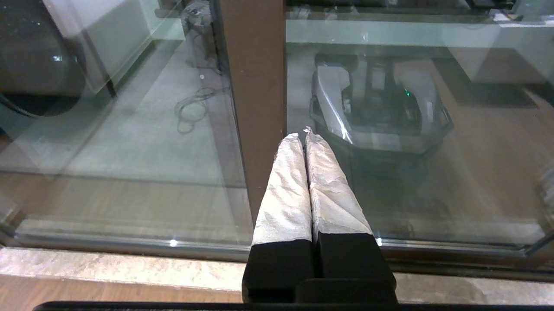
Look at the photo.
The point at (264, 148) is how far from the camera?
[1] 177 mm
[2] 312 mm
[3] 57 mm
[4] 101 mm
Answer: 2
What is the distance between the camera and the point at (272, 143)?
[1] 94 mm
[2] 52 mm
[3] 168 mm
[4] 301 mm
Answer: 4
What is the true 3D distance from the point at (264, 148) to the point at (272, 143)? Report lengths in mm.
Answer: 16 mm
